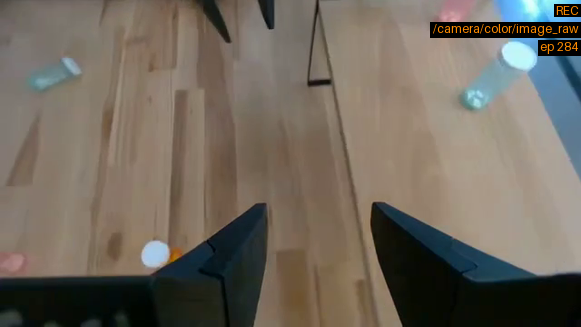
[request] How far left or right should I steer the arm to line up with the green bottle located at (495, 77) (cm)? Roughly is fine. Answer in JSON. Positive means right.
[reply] {"right_cm": 15}
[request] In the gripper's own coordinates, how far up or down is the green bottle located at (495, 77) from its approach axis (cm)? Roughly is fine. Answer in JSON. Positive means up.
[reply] {"up_cm": 4}
